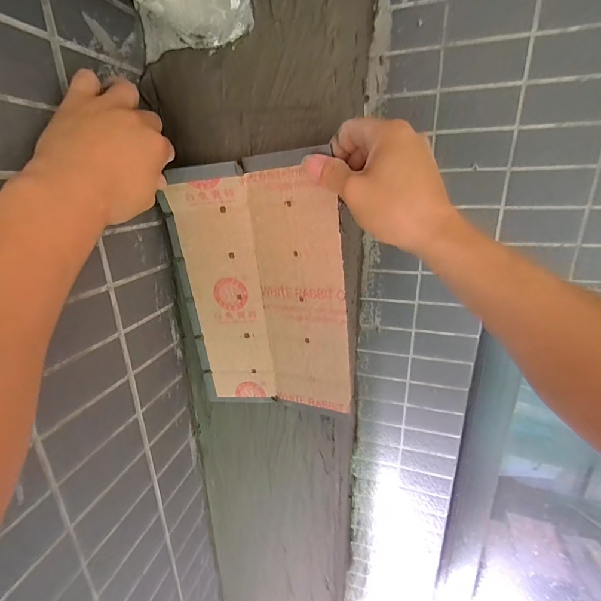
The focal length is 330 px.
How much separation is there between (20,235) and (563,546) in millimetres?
1056

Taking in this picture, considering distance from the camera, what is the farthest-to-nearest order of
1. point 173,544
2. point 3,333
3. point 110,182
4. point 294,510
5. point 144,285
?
point 294,510 → point 173,544 → point 144,285 → point 110,182 → point 3,333

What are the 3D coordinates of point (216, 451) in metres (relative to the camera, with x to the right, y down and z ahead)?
(-0.127, 0.228, 0.504)

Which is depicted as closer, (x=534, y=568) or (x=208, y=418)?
(x=208, y=418)

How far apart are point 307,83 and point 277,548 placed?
0.65 metres

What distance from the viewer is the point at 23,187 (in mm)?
203

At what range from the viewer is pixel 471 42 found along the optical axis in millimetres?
406

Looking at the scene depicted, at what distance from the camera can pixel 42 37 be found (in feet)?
0.81

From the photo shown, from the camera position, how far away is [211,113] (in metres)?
0.34

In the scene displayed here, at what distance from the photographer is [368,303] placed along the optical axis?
1.866 ft

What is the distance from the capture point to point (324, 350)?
37.1 cm

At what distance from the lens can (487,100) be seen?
426 millimetres

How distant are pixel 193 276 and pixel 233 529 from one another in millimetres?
448

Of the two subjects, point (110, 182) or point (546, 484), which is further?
point (546, 484)

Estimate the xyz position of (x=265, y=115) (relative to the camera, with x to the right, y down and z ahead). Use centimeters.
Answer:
(-3.4, -18.1, 32.5)

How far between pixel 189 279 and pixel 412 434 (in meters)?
0.50

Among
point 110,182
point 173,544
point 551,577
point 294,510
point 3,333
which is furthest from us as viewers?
point 551,577

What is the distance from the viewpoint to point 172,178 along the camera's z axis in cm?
33.5

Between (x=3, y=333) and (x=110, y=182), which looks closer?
(x=3, y=333)

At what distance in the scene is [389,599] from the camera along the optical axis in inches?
31.61

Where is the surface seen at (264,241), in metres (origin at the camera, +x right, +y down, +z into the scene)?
(-0.038, -0.063, 0.355)

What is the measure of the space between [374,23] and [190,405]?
0.57 metres

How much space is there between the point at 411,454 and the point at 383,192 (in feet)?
1.89
